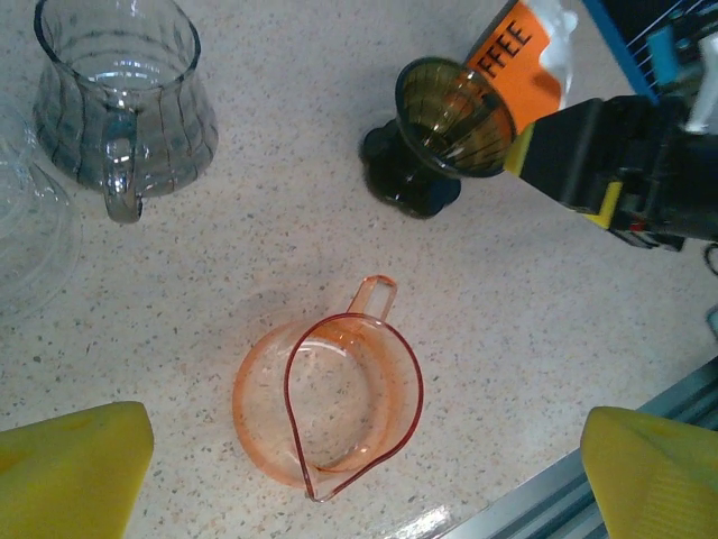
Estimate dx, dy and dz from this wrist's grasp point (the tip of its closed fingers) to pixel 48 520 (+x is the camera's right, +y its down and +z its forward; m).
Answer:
(-0.048, 0.004, -0.027)

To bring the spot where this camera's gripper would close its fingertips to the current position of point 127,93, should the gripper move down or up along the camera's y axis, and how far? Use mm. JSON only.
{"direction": "up", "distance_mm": 124}

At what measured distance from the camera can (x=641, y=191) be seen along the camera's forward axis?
0.755ft

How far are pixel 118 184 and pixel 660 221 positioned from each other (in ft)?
0.956

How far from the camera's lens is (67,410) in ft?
0.785

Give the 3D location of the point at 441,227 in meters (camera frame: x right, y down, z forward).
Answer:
(0.073, -0.037, 0.387)

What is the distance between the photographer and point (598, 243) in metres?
0.464

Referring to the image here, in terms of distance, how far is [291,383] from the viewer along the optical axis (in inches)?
11.46

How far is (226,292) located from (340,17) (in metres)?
0.306

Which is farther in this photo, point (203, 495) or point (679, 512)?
point (203, 495)

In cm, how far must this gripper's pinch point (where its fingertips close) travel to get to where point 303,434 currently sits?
20.7

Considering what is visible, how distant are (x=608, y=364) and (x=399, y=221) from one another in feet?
0.792

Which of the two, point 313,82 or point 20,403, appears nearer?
point 20,403

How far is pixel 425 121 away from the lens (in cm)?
37.3

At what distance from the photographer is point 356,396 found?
30.5 cm

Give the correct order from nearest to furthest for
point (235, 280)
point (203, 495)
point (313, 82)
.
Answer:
1. point (203, 495)
2. point (235, 280)
3. point (313, 82)

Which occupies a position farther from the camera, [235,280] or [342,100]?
[342,100]

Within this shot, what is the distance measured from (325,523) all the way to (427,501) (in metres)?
0.074

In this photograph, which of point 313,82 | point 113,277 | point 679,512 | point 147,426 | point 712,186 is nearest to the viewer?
point 679,512

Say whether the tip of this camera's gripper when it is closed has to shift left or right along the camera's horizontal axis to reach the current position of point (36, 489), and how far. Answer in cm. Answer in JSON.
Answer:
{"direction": "left", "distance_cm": 4.8}

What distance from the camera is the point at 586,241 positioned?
1.496 ft

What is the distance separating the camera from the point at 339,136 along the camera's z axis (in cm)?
37.8

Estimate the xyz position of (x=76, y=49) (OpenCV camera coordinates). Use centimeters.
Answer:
(-16.5, -12.8, 25.2)

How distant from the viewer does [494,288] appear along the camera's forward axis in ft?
1.268

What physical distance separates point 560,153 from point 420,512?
0.247m

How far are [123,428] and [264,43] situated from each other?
0.379m

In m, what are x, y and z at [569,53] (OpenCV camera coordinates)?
(0.185, -0.190, 0.381)
